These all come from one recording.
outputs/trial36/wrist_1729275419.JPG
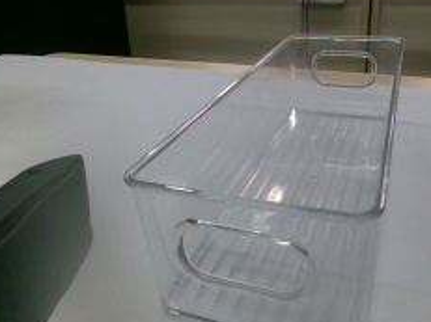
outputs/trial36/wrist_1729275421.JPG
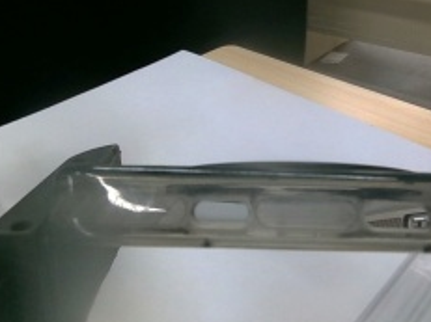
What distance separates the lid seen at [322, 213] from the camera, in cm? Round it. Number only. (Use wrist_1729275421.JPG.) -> 7
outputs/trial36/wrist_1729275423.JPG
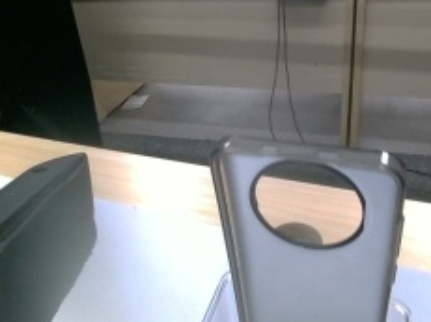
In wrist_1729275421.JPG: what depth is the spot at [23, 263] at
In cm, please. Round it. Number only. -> 7
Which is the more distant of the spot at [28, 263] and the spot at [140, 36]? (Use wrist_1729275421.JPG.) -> spot at [140, 36]
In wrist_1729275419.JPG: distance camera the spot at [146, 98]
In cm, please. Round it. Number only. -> 46
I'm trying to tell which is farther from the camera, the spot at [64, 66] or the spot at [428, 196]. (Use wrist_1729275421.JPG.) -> spot at [64, 66]
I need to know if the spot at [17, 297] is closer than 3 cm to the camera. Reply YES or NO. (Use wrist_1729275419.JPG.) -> NO
